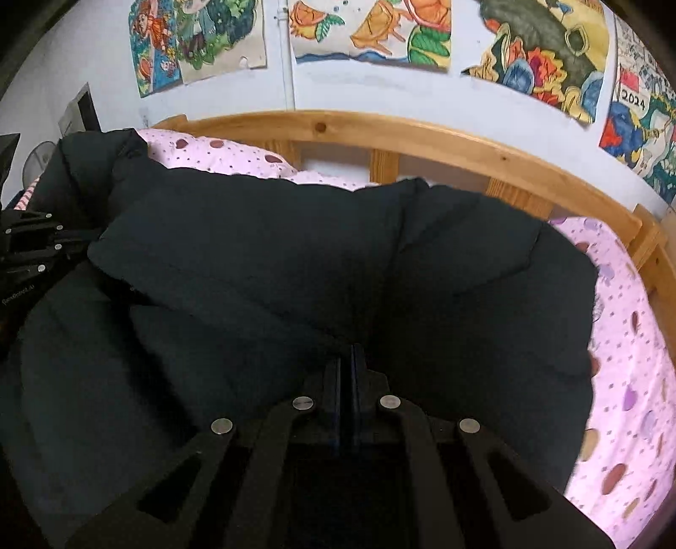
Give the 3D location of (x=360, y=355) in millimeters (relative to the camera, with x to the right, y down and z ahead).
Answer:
(8, 29, 105)

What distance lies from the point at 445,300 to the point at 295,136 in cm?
39.2

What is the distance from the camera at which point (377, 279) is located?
12.3 centimetres

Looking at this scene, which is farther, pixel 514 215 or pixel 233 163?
pixel 233 163

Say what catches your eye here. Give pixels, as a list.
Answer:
- pink spotted bedsheet (625, 380)

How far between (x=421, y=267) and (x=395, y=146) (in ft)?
0.973

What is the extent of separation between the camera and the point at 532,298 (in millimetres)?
101

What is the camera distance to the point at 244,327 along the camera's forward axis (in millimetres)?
104

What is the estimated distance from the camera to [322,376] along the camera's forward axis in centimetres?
9.8

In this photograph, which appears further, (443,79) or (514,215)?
(443,79)

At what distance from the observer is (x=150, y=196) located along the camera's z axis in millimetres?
126

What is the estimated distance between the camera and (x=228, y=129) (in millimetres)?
405

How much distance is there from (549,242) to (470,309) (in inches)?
2.64

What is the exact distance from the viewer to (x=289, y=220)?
0.406 feet

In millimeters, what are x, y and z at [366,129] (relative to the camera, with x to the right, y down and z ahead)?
(39, -231, 335)

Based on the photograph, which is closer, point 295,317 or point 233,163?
point 295,317

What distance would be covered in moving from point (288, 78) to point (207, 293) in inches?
17.78

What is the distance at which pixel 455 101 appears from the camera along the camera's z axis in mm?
294
